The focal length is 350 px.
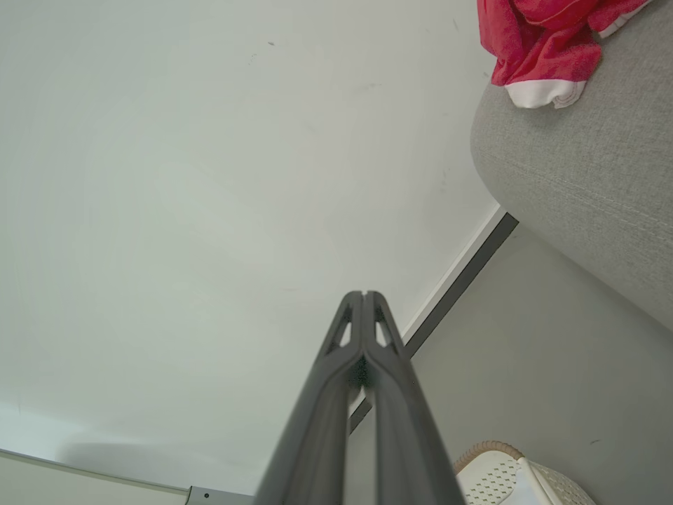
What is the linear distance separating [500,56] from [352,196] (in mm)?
433

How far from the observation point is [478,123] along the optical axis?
1.301 ft

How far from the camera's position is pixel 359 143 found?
0.646 metres

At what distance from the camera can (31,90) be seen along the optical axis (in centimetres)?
58.2

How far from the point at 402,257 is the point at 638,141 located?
57.0 centimetres

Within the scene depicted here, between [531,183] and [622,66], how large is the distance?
106mm

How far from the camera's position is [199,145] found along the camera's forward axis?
634 mm

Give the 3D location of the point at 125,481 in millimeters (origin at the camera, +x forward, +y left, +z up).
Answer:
(839, 536, -577)

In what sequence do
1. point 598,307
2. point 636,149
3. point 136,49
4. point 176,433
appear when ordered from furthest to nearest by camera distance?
point 176,433 > point 136,49 > point 598,307 > point 636,149

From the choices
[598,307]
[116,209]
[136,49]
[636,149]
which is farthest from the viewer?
[116,209]

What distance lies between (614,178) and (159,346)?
2.922 feet

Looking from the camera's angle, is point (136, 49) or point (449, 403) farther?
point (449, 403)

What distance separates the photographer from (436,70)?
599 millimetres

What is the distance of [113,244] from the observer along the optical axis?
70.3 centimetres

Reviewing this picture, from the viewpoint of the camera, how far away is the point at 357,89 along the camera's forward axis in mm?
607

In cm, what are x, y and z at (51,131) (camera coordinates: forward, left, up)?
(61.1, 47.8, 20.3)

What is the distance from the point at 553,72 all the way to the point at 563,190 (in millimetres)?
83

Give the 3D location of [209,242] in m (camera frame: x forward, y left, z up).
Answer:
(0.713, 0.254, 0.019)

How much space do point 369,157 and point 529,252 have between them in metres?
0.379

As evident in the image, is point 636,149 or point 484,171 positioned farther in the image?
point 484,171

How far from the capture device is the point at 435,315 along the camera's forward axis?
0.817 metres

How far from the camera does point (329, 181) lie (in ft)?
2.206

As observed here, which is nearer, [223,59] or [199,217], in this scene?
[223,59]
